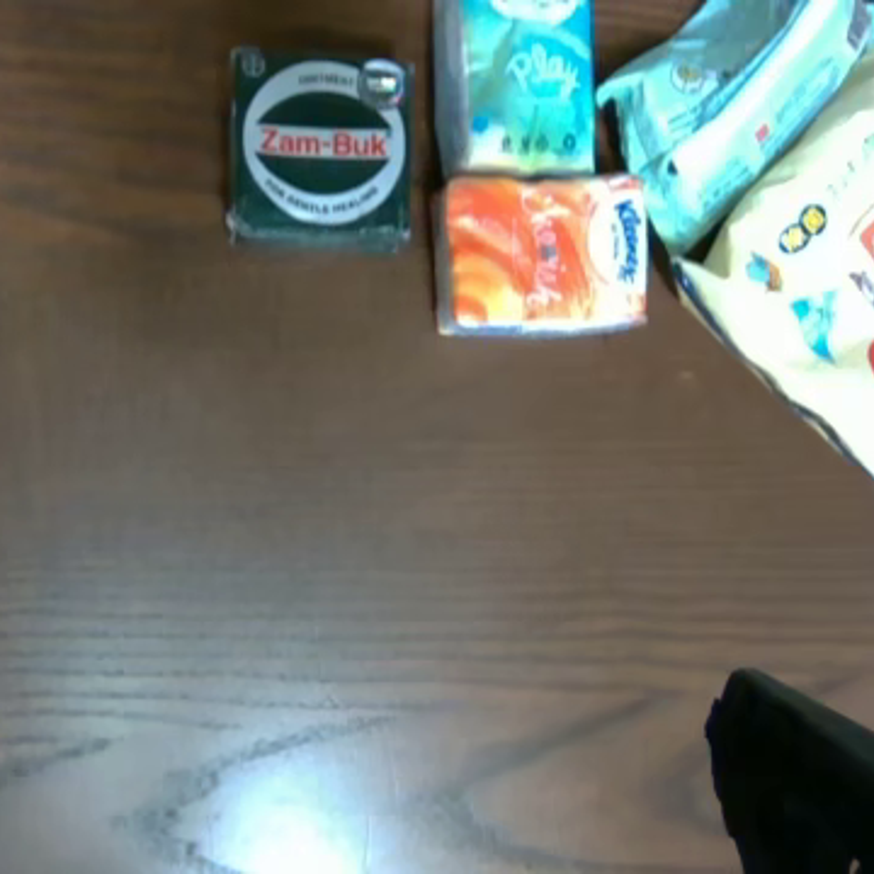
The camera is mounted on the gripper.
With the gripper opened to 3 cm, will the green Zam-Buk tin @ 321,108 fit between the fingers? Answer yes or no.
no

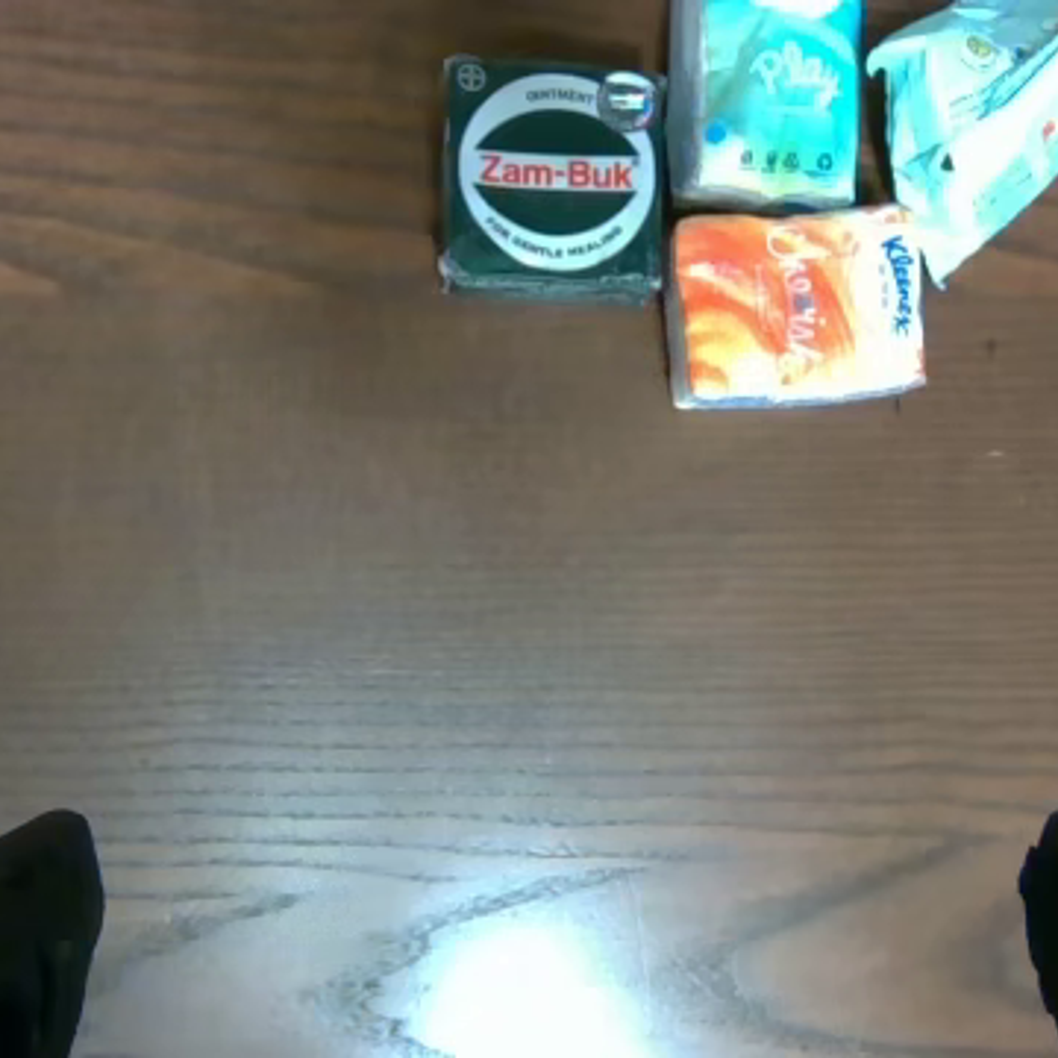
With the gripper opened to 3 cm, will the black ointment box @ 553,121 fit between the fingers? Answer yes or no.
no

